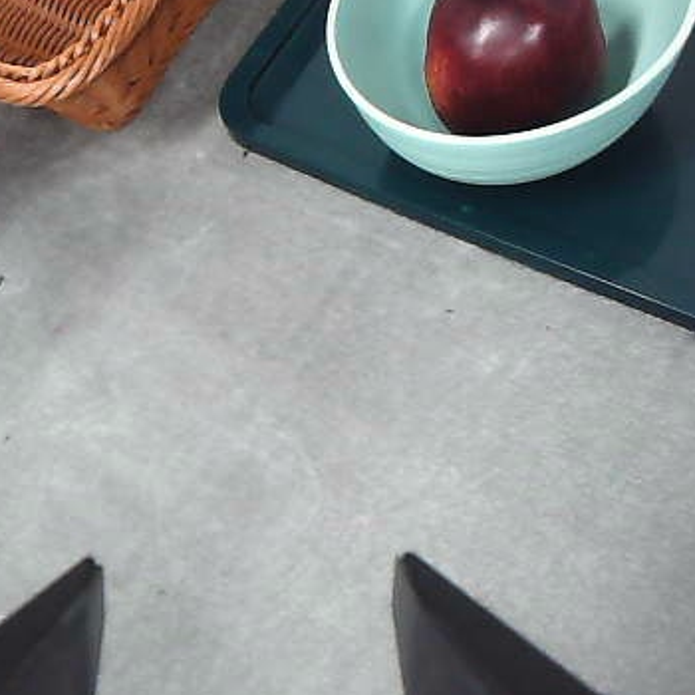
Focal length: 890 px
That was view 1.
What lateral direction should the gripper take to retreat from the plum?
left
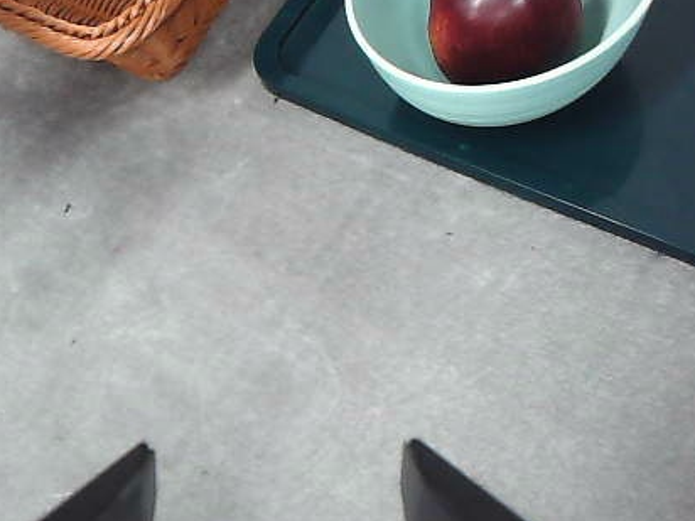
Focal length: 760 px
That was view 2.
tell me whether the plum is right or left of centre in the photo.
right
